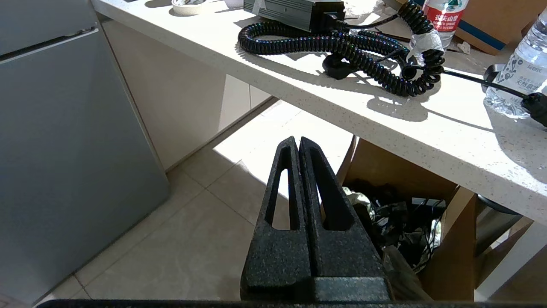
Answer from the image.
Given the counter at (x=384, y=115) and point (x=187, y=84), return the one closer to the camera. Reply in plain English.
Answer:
Looking at the counter at (x=384, y=115) and point (x=187, y=84), the camera sits closer to the counter at (x=384, y=115).
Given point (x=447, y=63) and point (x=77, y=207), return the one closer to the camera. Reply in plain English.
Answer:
Looking at point (x=447, y=63) and point (x=77, y=207), the camera sits closer to point (x=447, y=63).
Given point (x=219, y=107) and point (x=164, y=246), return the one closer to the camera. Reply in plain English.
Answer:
Looking at point (x=219, y=107) and point (x=164, y=246), the camera sits closer to point (x=164, y=246).
